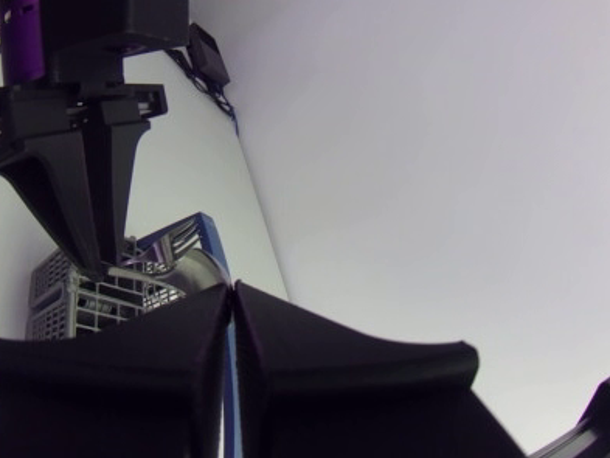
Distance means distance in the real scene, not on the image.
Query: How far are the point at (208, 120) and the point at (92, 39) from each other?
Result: My estimate is 81.1 centimetres.
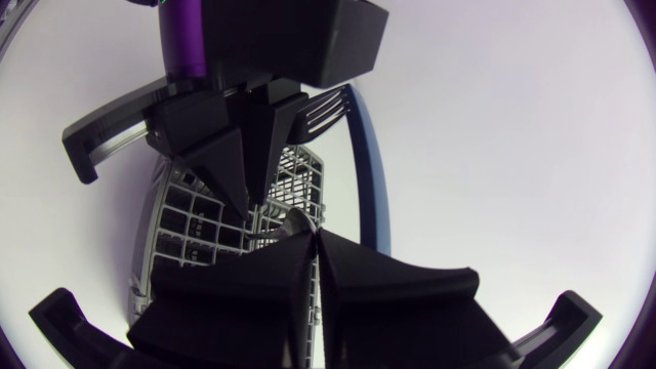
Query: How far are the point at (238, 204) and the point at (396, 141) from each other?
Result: My estimate is 64.4 centimetres.
